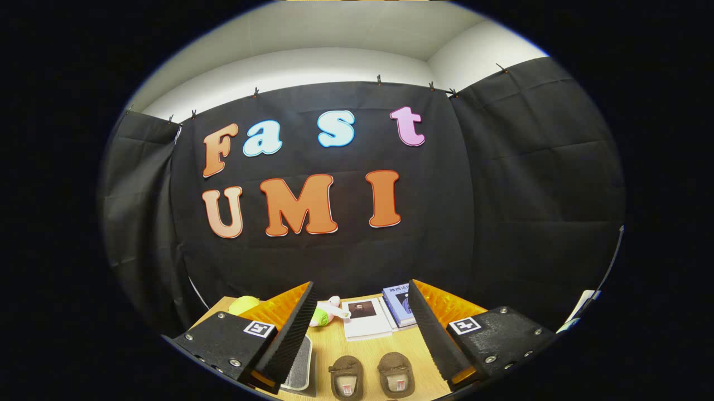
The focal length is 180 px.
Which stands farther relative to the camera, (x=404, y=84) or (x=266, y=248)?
(x=404, y=84)

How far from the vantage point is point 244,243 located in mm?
796

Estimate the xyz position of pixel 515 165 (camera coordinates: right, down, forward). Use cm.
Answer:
(76.9, -24.3, 64.9)

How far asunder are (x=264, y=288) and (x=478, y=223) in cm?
126.5

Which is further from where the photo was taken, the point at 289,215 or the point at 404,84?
the point at 404,84

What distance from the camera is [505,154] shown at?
694mm

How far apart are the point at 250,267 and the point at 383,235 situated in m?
0.73

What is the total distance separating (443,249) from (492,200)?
0.42m

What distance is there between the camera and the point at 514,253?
2.149ft

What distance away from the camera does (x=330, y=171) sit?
0.85 m

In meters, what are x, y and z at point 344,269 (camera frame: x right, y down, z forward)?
(-0.086, 0.350, 0.852)

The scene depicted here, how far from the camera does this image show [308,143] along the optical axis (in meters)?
0.85

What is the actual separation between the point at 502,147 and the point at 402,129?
1.887ft

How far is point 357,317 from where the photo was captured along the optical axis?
56.7 centimetres

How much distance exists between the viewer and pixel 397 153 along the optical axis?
89.7cm

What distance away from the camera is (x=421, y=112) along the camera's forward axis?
0.93 metres

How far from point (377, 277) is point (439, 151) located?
856 millimetres

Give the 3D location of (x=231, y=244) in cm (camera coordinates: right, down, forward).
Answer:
(-70.6, 22.8, 78.6)

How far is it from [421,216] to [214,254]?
1195 millimetres

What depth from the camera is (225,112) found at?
2.586ft
